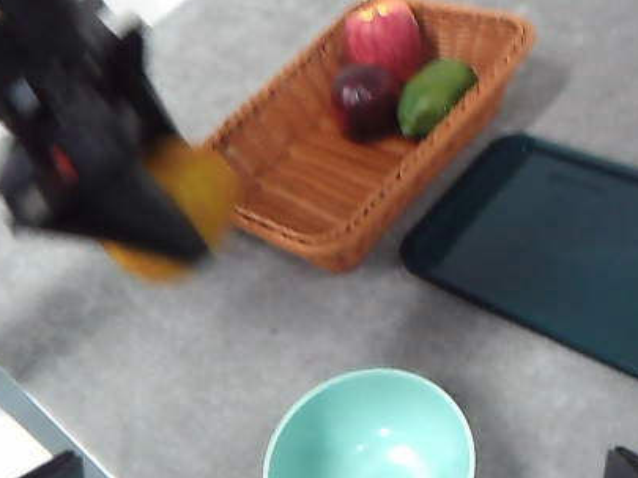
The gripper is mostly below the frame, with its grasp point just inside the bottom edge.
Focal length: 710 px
Please estimate the fingertips' distance from the dark tray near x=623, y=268. Answer: about 41.8 centimeters
